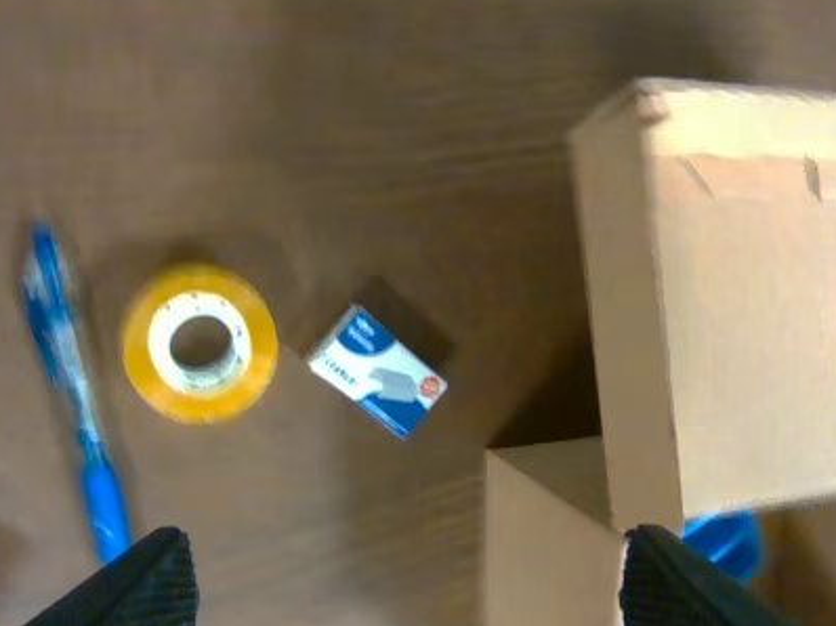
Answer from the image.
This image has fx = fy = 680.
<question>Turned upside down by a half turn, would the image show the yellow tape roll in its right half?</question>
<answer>Yes.</answer>
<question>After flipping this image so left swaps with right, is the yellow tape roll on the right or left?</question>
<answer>Right.</answer>
